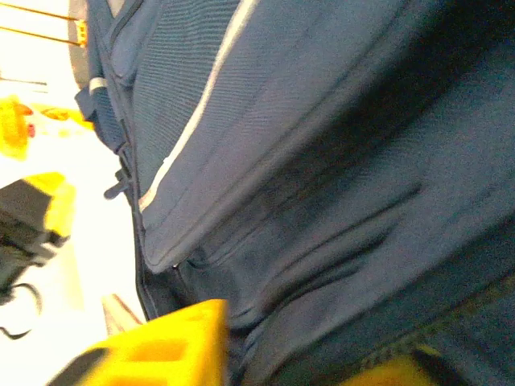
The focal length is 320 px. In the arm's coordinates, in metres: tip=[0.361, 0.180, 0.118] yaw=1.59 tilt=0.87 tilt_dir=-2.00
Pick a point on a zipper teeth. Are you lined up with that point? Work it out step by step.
Zipper teeth: at (431, 329)
Spot straight below the gripper: (303, 298)
Error right in the picture ~ 0.046 m
Error up in the picture ~ 0.013 m, after correcting for the viewing angle (in raw pixels, the point is below the landing spot)
Picture right, in the arm's axes = (cos(yaw), sin(yaw)) = (cos(1.59), sin(1.59)) = (-0.019, 1.000)
Picture up, in the arm's axes = (-sin(yaw), cos(yaw)) = (-1.000, -0.019)
Move = error right * picture right + error up * picture up = 0.046 * (-0.019, 1.000) + 0.013 * (-1.000, -0.019) = (-0.014, 0.046) m
Target = tip + move = (0.361, 0.180) + (-0.014, 0.046) = (0.347, 0.226) m
Distance to move = sqrt((-0.014)**2 + 0.046**2) = 0.048 m
Lined up (within 0.02 m)? 0.048 >= 0.02, so no
